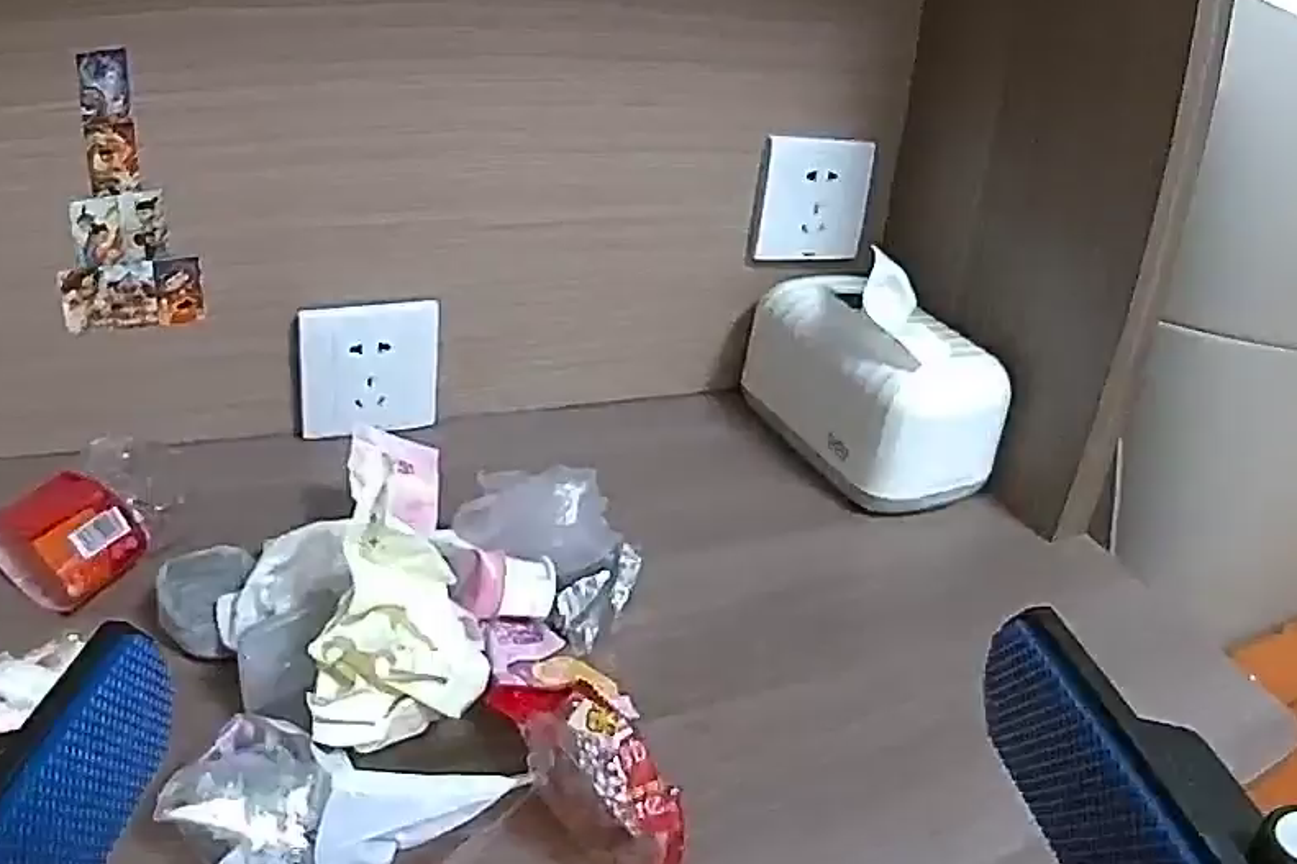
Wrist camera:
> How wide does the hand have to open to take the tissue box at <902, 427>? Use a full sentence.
Width-wise, the tissue box at <902, 427> comes in at 11.5 cm.
